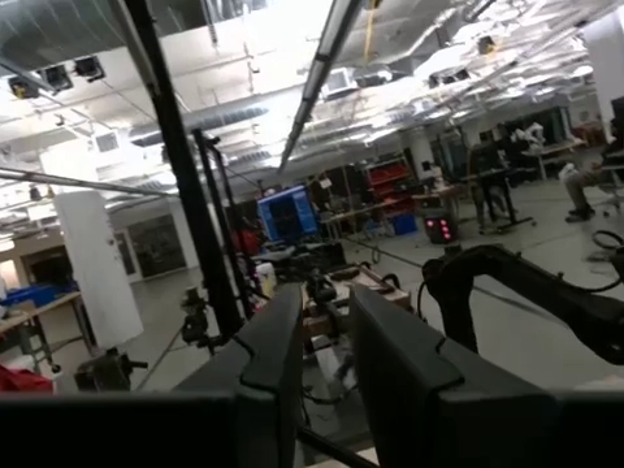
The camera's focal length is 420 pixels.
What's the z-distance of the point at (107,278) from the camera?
5231 mm

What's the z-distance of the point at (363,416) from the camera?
2187 mm

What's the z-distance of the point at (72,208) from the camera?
5092 mm

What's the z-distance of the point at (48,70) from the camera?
3177 mm

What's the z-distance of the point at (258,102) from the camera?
5388 mm

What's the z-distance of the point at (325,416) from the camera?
2291 mm

